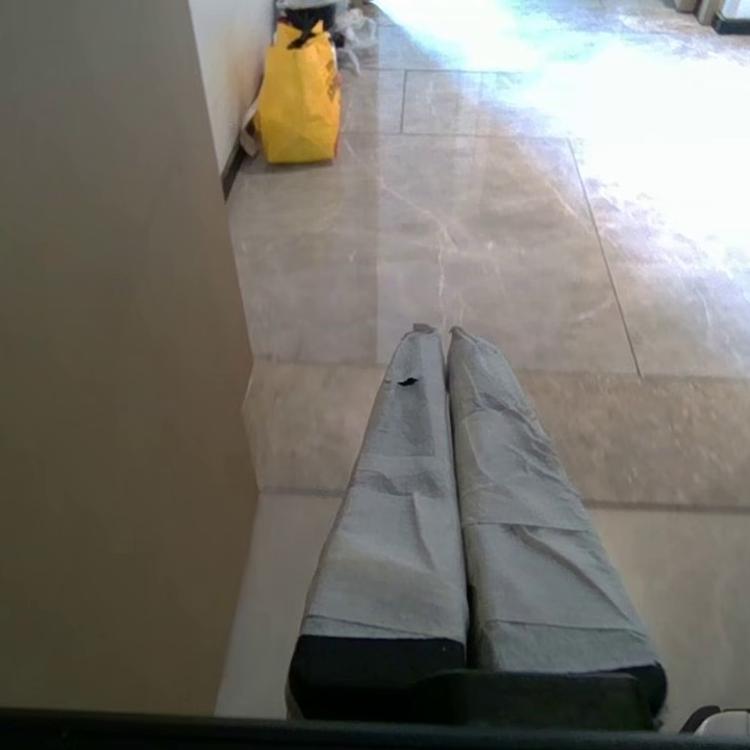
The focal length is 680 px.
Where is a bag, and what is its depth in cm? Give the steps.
Pixel: (297, 118)
Endpoints: (260, 93), (340, 93)
Apparent span = 340 - 260 = 80 px
Actual span: about 17.9 cm
Depth = focal length * actual span / apparent span = 680 * 17.9 / 80 = 152.1 cm
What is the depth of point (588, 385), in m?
1.040
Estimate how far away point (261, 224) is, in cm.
135.2
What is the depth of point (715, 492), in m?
0.902
